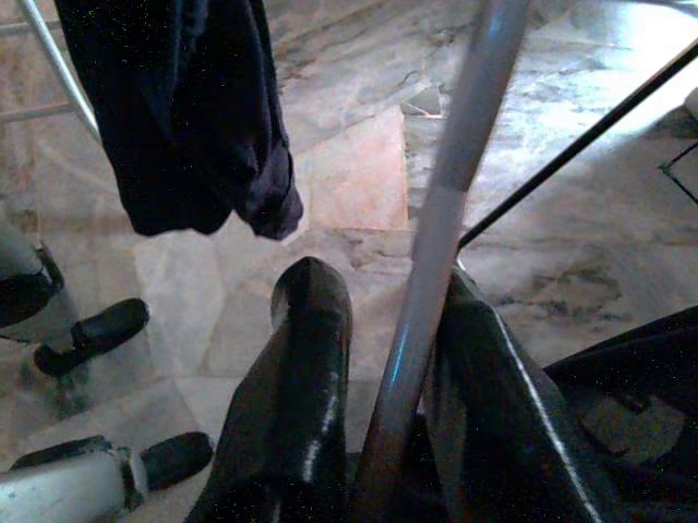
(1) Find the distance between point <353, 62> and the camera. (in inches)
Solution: 39.6
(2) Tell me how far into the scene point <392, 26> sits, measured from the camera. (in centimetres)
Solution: 105.6
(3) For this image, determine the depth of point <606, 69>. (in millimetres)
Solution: 1065
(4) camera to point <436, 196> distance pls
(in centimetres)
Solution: 6.1
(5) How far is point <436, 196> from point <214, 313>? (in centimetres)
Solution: 76.2
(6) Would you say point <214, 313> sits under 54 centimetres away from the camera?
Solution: no
